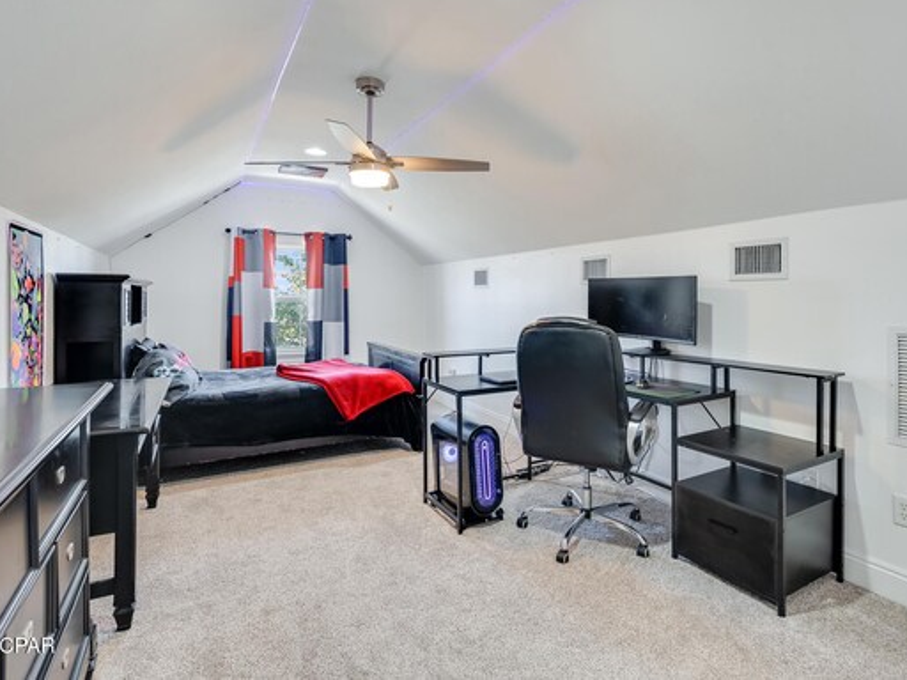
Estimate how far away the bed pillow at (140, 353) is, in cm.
389.4
